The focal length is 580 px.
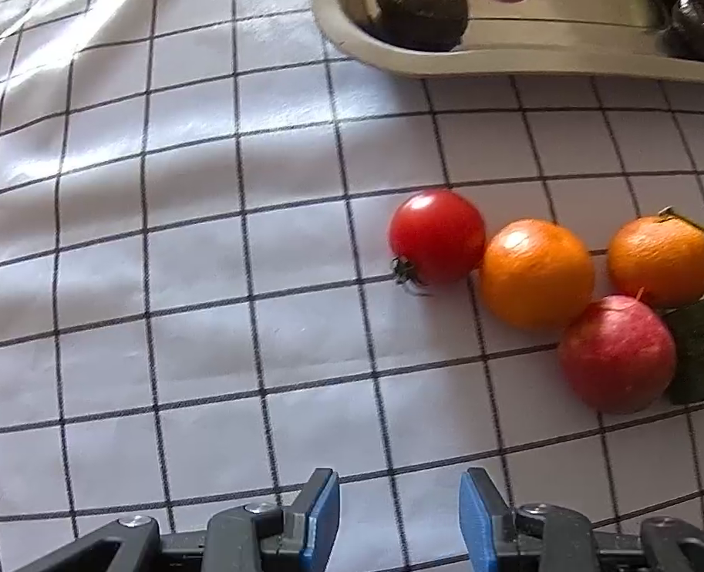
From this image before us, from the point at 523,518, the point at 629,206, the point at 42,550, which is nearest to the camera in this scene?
the point at 523,518

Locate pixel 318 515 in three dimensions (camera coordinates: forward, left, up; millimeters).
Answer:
(111, 8, -47)

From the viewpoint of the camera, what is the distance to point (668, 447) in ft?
0.649

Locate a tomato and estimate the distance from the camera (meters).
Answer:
(437, 236), 0.194 meters

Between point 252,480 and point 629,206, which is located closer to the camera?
point 252,480

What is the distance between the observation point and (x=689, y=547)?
0.253ft

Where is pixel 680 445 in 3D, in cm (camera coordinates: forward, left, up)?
(19.8, -13.2, -6.2)

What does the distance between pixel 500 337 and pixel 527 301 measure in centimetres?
2.9

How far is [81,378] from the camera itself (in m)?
0.205

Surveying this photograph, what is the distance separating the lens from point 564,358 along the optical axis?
7.39 inches

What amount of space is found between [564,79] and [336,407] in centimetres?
18.3

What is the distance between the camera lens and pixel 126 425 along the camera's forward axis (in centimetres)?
20.0

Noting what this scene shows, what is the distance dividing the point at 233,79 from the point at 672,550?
242mm

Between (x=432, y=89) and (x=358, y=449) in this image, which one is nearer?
(x=358, y=449)

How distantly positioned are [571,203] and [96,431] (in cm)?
21.1

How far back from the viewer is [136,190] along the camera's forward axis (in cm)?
22.8

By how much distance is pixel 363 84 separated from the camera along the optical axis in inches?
9.60

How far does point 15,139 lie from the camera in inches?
9.36

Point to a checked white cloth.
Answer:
(90,232)
